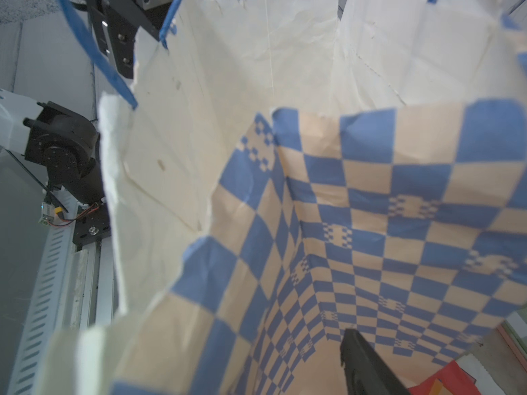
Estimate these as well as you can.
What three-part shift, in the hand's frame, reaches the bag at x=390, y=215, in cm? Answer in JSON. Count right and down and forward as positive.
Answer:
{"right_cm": 3.6, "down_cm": -5.3, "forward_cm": 0.1}
